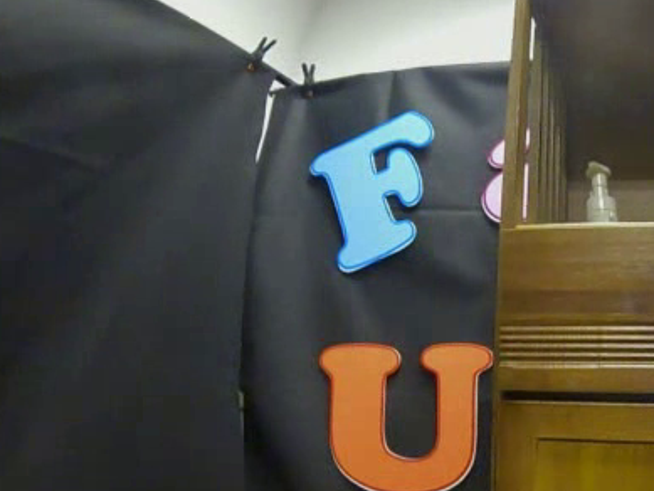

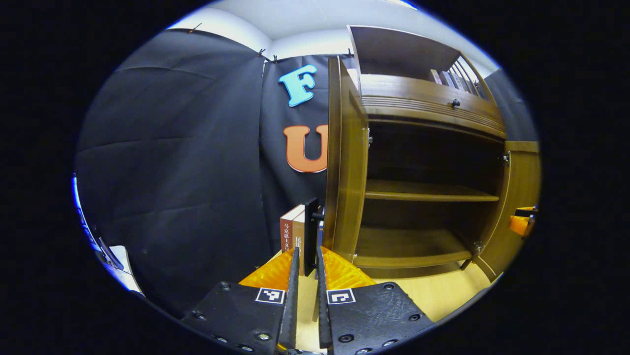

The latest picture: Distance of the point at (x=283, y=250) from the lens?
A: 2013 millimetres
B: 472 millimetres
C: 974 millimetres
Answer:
B
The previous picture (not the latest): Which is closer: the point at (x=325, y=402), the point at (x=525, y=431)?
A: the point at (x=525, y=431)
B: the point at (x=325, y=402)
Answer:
A
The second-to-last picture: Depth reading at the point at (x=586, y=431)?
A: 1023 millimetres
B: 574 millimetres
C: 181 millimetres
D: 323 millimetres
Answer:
D
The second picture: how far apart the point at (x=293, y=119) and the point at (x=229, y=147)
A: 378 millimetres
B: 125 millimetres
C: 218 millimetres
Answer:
A
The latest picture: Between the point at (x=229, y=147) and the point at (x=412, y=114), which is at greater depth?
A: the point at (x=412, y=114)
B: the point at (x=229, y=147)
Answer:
B
